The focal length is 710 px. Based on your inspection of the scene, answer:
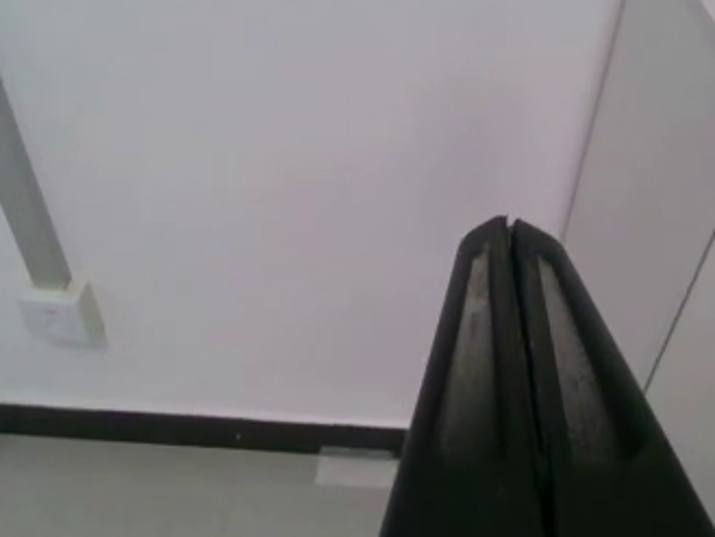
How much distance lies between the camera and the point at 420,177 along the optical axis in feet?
2.226

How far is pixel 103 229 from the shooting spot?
0.767 m

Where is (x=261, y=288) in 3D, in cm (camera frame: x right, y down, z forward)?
(-10.1, 2.1, 80.0)

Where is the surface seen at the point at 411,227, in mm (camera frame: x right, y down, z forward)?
(56, -42, 720)

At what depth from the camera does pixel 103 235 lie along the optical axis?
772 mm

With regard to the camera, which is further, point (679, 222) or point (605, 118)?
point (605, 118)

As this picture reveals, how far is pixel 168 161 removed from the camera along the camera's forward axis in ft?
2.300

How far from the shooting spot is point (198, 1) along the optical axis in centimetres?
59.3

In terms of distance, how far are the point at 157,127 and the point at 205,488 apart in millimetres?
503

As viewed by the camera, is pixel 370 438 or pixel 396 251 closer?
pixel 396 251

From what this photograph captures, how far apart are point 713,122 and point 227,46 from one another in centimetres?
40.8

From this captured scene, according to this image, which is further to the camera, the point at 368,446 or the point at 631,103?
the point at 368,446

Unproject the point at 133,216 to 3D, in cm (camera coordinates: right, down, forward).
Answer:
(-22.0, -5.2, 74.9)

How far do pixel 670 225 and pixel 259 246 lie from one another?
1.487 feet

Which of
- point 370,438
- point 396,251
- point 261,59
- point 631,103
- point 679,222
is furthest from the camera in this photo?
point 370,438

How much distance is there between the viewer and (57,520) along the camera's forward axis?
93.9cm

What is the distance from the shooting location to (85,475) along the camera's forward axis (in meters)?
0.980

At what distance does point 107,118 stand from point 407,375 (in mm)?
432

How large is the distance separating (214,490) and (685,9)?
0.804 m

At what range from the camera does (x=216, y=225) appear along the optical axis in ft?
2.448

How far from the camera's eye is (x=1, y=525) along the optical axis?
3.081 feet

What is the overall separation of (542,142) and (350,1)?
208 mm

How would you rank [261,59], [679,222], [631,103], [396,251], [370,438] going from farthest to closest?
[370,438] > [396,251] > [261,59] > [631,103] > [679,222]
